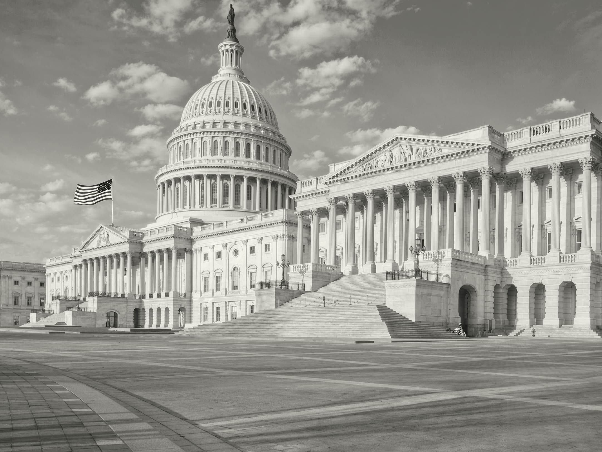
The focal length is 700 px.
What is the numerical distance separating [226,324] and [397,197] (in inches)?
1032

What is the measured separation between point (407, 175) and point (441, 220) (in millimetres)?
6185

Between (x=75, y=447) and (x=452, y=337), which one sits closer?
(x=75, y=447)

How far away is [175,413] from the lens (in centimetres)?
1197

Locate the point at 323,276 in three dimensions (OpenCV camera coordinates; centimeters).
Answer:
(239, 539, 7384)

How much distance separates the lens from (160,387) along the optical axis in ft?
52.0

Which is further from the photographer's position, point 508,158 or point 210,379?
point 508,158

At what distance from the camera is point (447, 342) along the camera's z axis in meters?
43.7

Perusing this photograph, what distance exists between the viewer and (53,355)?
27.9 meters

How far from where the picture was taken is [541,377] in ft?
62.2

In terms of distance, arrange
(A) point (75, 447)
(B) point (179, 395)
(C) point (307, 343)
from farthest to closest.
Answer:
(C) point (307, 343), (B) point (179, 395), (A) point (75, 447)

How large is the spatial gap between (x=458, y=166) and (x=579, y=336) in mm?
20141

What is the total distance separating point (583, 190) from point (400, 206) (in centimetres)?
2250

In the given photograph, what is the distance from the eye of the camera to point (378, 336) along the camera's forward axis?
4789 centimetres

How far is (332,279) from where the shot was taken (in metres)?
74.9

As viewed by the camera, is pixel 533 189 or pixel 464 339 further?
pixel 533 189

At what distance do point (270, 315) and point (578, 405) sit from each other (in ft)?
161

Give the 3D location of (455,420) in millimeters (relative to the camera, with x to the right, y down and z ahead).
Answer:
(2542, 3200, 11376)

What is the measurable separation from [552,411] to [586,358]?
17205 mm

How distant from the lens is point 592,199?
60.1 meters

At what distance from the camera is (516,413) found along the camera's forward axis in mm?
12129

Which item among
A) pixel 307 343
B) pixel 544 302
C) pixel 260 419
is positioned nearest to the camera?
pixel 260 419

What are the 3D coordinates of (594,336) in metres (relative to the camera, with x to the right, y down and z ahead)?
(23.22, 8.73, 54.14)
